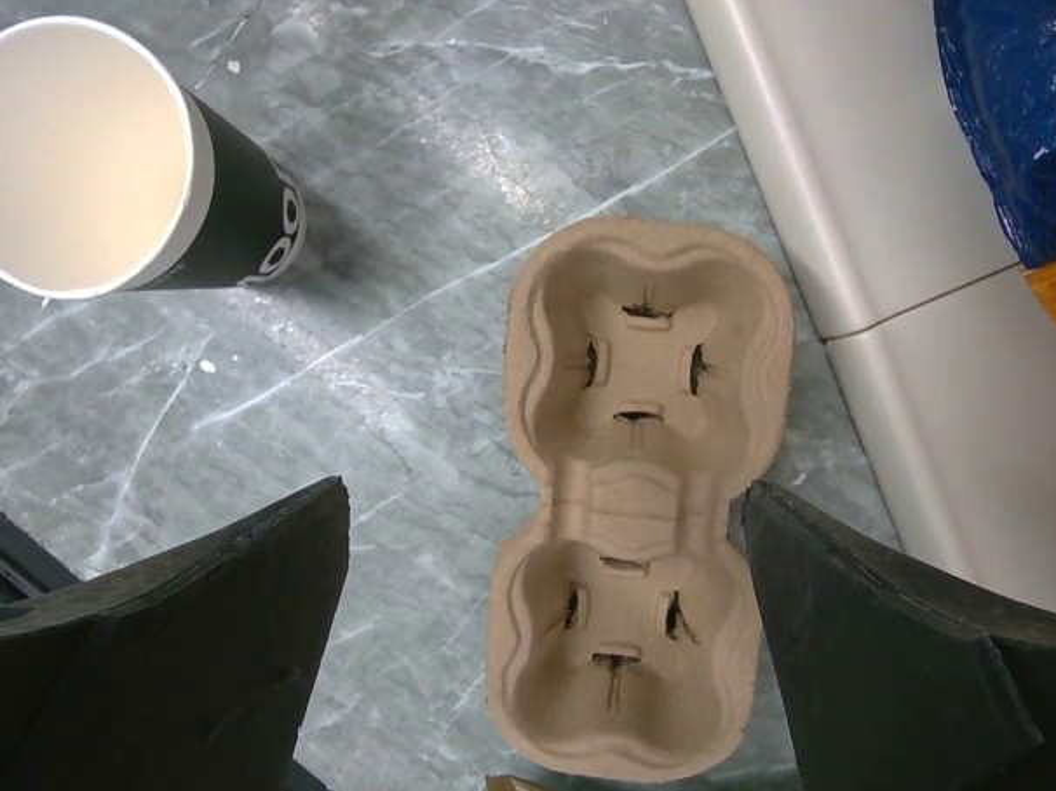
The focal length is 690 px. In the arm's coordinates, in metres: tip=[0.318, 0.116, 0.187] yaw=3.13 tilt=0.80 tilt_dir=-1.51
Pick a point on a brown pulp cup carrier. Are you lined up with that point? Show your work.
Brown pulp cup carrier: at (652, 328)
Spot straight below the gripper: (585, 430)
Gap right in the picture ≈ 0.028 m
Gap up in the picture ≈ 0.042 m
Picture right, in the arm's axes = (cos(yaw), sin(yaw)) = (cos(3.13), sin(3.13)) = (-1.000, 0.012)
Picture up, in the arm's axes = (-sin(yaw), cos(yaw)) = (-0.012, -1.000)
Move = gap right × picture right + gap up × picture up = 0.028 × (-1.000, 0.012) + 0.042 × (-0.012, -1.000) = (-0.029, -0.042) m
New position = tip + move = (0.318, 0.116) + (-0.029, -0.042) = (0.289, 0.074) m
Distance to move = √((-0.029)² + (-0.042)²) = 0.051 m
Lined up (within 0.02 m)? 0.051 ≥ 0.02, so no
